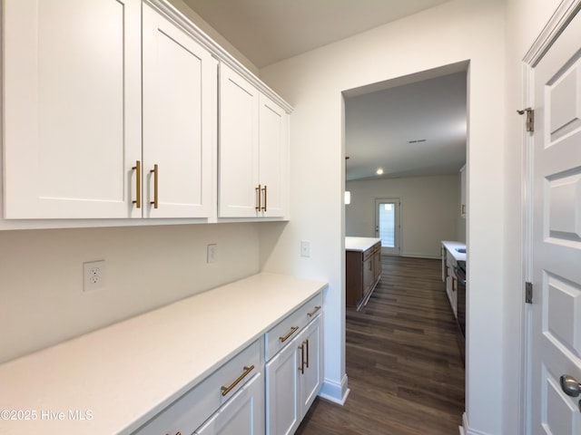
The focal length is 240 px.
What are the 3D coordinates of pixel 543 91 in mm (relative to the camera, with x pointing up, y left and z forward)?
(497, -1000, 945)

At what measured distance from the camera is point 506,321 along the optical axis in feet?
4.25

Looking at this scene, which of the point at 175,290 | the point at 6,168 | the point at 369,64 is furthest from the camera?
the point at 369,64

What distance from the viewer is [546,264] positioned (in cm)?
92

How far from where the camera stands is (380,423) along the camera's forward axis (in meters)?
1.59

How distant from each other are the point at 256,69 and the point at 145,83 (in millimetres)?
1417

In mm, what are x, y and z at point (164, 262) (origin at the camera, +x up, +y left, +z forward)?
(-254, 710, 1351)

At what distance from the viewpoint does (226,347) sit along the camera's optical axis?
3.00 feet

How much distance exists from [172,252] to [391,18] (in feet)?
6.64

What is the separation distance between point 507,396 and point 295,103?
89.8 inches

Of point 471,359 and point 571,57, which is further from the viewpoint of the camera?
point 471,359

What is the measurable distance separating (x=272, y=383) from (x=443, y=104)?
324 cm

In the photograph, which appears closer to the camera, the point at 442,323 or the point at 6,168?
the point at 6,168

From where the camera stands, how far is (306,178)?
6.14 feet

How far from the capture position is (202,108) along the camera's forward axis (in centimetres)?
120

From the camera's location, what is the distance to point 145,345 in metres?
0.94

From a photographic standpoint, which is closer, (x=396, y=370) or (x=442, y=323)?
(x=396, y=370)

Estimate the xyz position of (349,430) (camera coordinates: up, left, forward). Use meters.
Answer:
(-1.38, -0.38, 1.54)

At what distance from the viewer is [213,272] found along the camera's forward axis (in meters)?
1.67

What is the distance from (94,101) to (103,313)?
0.89 m

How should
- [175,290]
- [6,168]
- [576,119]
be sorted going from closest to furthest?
[6,168], [576,119], [175,290]

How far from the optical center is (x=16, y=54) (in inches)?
25.3

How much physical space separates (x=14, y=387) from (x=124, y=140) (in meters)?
0.84
